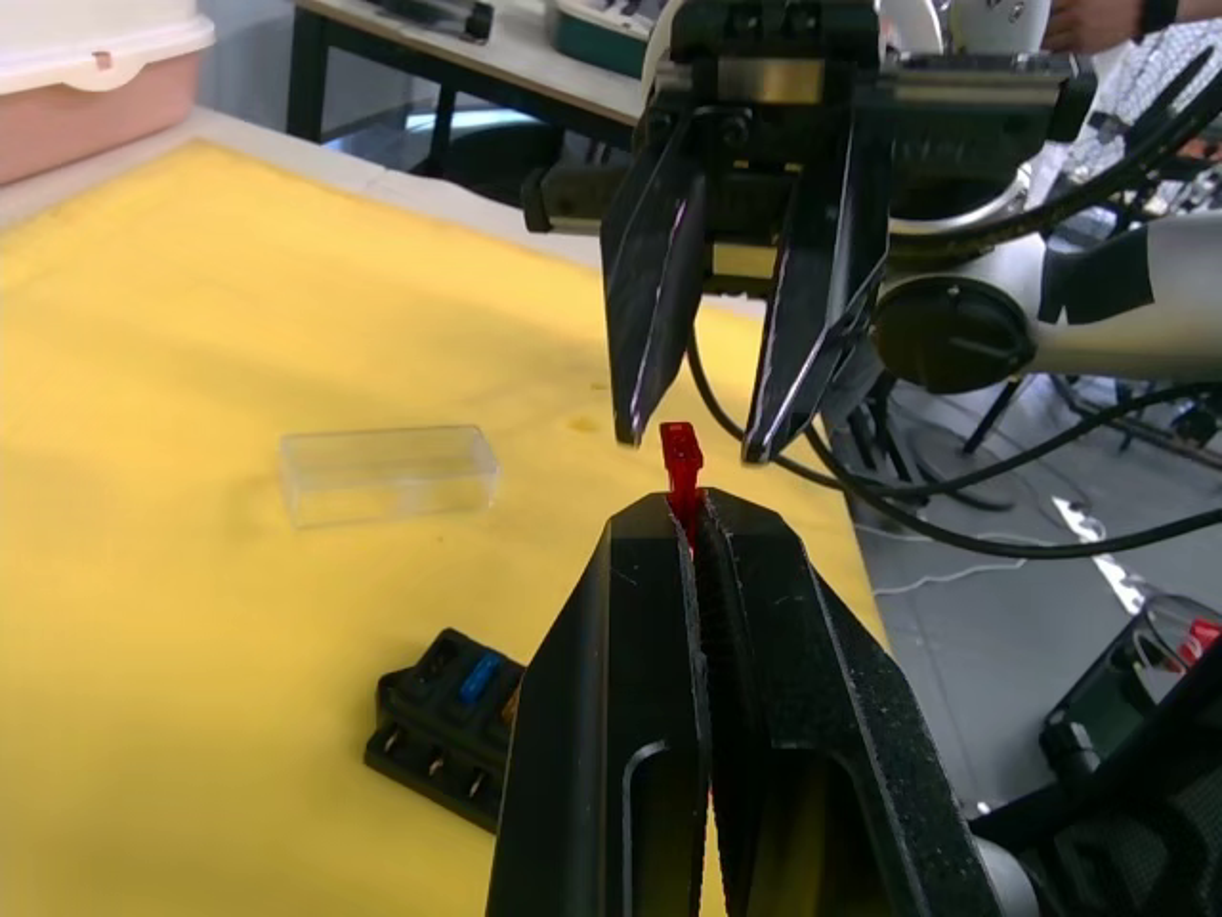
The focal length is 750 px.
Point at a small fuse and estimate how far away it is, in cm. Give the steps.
Pixel: (682, 461)
Endpoints: (678, 422), (694, 534)
Size in pixels = √((694 - 678)² + (534 - 422)²) = 113 px
True size ≈ 1.5 cm
Distance = focal length · true size / size in pixels = 750 · 1.5 / 113 = 10.0 cm
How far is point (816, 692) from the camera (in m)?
0.062
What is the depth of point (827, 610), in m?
0.069
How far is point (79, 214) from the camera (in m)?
0.444
